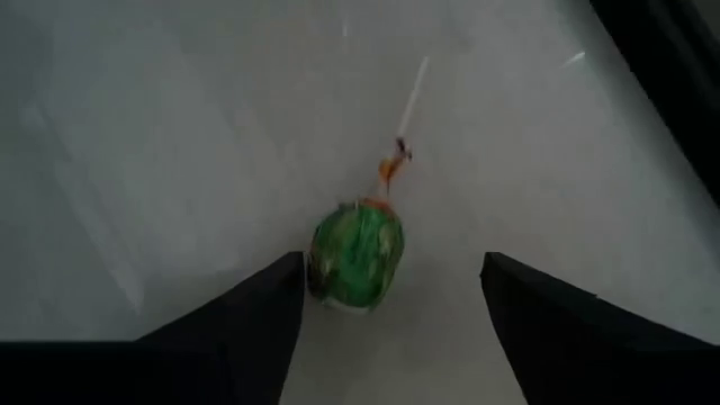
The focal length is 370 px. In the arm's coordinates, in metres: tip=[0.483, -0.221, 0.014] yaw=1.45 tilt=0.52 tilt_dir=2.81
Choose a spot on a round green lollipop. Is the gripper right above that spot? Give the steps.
Round green lollipop: at (354, 253)
Where the gripper would land: (398, 267)
Offset right in the image ≈ -0.015 m
Offset up in the image ≈ 0.003 m
Image right, in the arm's axes = (cos(yaw), sin(yaw)) = (cos(1.45), sin(1.45)) = (0.121, 0.993)
Image up, in the arm's axes = (-sin(yaw), cos(yaw)) = (-0.993, 0.121)
Move = offset right × image right + offset up × image up = -0.015 × (0.121, 0.993) + 0.003 × (-0.993, 0.121) = (-0.005, -0.015) m
Target = tip + move = (0.483, -0.221) + (-0.005, -0.015) = (0.478, -0.236) m
Length of the move = √((-0.005)² + (-0.015)²) = 0.016 m
Lined up (within 0.02 m)? 0.016 < 0.02, so yes
